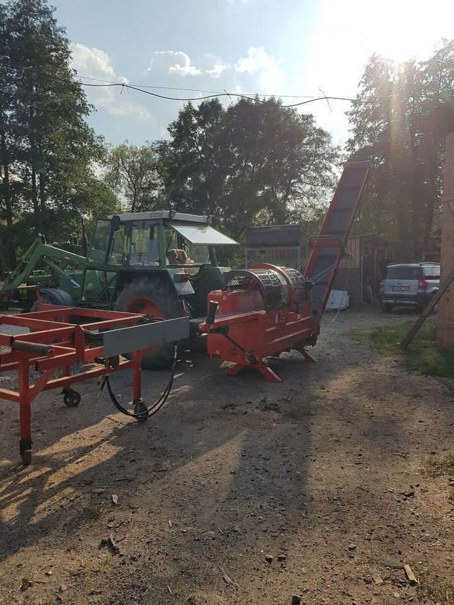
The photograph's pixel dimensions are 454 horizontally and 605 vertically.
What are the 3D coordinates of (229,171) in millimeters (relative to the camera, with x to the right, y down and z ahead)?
(132, -7852, 26312)

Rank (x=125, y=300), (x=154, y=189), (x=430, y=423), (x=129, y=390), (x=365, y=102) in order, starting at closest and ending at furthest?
(x=430, y=423)
(x=129, y=390)
(x=125, y=300)
(x=365, y=102)
(x=154, y=189)

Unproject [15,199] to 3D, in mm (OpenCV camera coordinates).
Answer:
(-9861, -4806, 20438)

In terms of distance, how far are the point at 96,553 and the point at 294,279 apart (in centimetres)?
523

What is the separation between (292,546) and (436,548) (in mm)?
840

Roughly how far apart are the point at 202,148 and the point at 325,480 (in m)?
26.0

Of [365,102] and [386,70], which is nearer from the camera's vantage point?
[365,102]

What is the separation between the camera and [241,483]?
134 inches

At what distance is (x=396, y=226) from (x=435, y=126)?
15.3 meters

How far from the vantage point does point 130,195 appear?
39.5 meters

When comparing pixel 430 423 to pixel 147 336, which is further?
pixel 430 423

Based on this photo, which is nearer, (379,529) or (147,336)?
(379,529)

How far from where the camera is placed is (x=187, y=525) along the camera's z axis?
2863 mm

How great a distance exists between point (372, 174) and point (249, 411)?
68.3 ft

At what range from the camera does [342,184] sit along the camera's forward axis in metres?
8.76

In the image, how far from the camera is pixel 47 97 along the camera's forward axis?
20.7 m

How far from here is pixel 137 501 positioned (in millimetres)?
3145

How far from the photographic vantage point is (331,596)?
226 centimetres

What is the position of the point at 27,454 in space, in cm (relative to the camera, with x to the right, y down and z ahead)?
(-166, 126, 364)

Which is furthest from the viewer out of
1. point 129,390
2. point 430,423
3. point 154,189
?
point 154,189

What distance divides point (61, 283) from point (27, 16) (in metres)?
18.2

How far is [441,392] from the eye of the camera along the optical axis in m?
5.54

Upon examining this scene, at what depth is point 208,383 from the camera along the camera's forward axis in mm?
6176
